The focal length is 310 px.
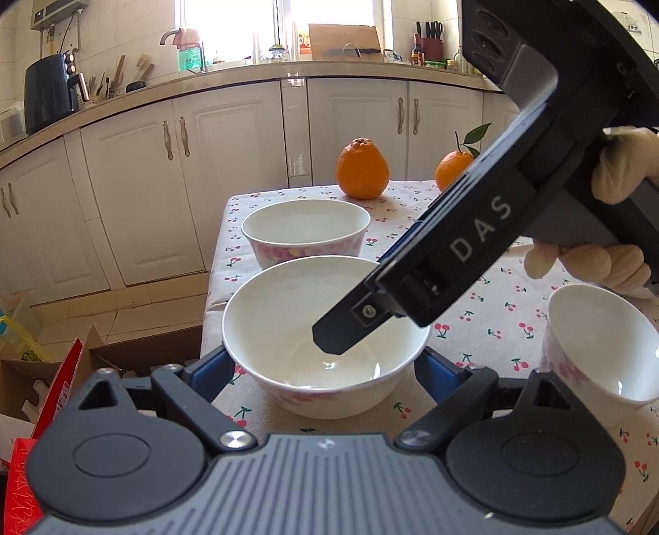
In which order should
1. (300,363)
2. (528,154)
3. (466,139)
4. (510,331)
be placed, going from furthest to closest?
1. (466,139)
2. (510,331)
3. (300,363)
4. (528,154)

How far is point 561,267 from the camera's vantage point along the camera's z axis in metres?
0.285

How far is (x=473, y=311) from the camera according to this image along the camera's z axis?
0.768 ft

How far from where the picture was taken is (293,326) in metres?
0.191

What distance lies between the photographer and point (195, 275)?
45.08 inches

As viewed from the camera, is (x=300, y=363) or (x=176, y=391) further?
(x=300, y=363)

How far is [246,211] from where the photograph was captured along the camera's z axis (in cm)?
43.3

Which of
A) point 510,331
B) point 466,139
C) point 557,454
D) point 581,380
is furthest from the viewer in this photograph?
point 466,139

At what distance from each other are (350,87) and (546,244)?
1026mm

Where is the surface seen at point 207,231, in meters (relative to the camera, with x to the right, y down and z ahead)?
(-0.441, -0.170, 1.072)

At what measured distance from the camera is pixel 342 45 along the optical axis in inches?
45.39

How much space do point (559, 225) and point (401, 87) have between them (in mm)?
1092

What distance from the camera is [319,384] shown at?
168 millimetres

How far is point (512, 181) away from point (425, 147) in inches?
46.84

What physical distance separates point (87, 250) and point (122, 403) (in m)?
1.278

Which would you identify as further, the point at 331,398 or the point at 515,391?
the point at 331,398

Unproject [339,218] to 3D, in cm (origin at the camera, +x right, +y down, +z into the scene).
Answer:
(1.2, -5.7, 29.7)

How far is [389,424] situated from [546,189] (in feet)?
0.463

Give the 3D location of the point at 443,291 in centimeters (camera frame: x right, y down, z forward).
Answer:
(3.1, 0.4, 7.8)

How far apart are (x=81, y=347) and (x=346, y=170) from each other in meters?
0.628

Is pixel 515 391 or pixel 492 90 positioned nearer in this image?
pixel 515 391

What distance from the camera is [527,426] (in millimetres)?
55

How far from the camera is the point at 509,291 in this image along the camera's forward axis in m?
0.253
